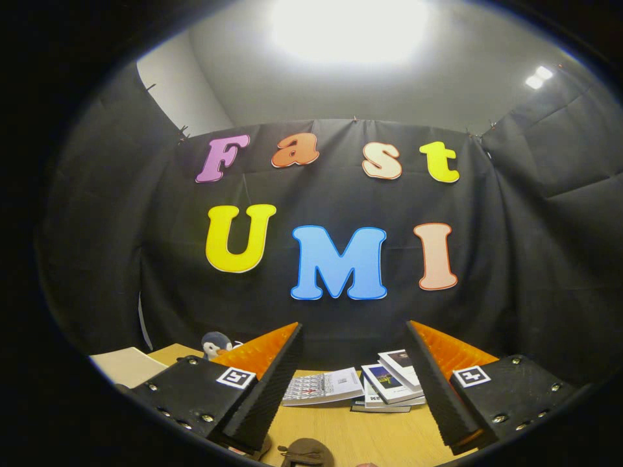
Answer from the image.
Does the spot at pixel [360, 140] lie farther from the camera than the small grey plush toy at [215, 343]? yes
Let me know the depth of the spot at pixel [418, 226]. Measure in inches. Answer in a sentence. In camera coordinates, the spot at pixel [418, 226] has a depth of 29.6 in.
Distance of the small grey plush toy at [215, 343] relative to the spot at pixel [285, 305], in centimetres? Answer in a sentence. The small grey plush toy at [215, 343] lies at a distance from the spot at pixel [285, 305] of about 32.4 cm.
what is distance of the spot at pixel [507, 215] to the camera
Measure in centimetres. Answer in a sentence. The spot at pixel [507, 215] is at a depth of 59.1 cm.
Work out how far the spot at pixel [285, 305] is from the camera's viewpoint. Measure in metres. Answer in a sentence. The range from the camera to the spot at pixel [285, 305] is 0.760 m.
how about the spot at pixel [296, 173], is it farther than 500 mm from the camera yes
